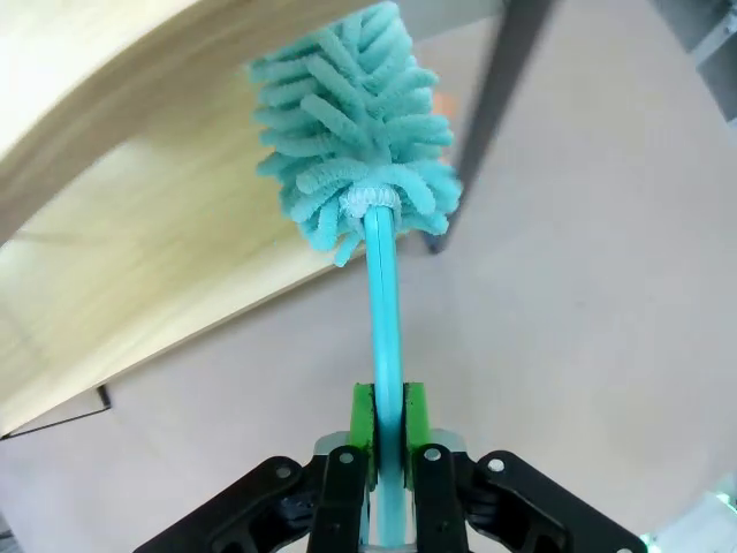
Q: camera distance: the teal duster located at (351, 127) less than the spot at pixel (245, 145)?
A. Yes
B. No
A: A. Yes
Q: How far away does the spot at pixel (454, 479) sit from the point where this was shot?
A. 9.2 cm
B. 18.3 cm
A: A. 9.2 cm
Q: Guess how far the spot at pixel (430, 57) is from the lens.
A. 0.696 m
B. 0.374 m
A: B. 0.374 m
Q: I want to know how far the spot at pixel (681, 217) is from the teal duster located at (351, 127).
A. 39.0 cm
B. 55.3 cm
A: A. 39.0 cm
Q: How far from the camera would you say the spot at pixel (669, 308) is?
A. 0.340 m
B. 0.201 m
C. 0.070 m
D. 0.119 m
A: A. 0.340 m
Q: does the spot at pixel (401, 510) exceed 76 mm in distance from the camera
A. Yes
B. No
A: A. Yes
